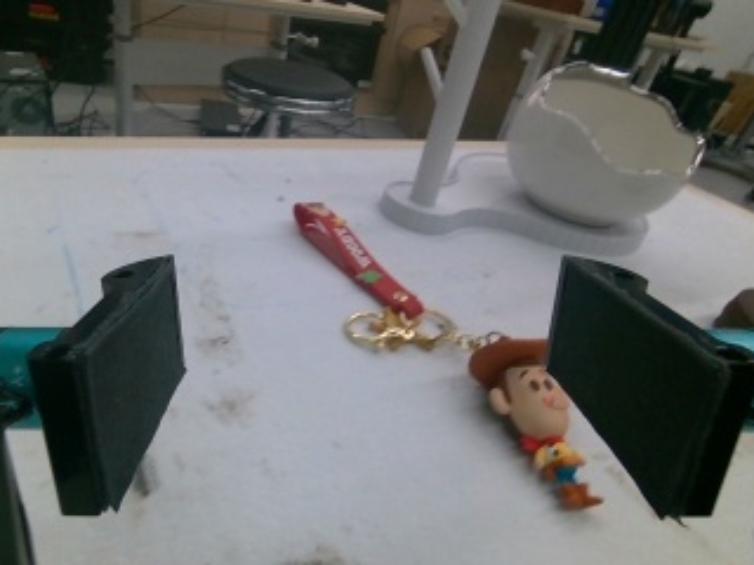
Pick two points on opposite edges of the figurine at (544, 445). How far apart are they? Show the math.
Physical size ~ 6.9 cm
Edge pixels: (501, 341), (571, 508)
Apparent size = sqrt((571 - 501)**2 + (508 - 341)**2) = 181 px
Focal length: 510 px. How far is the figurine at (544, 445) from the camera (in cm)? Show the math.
Distance from the camera = focal length * physical size / apparent size = 510 * 6.9 / 181 = 19.4 cm
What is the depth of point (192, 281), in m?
0.266
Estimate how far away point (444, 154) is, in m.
0.355
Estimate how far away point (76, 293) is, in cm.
24.2
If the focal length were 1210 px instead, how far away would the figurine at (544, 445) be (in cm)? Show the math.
Distance from the camera = focal length * physical size / apparent size = 1210 * 6.9 / 181 = 46.1 cm
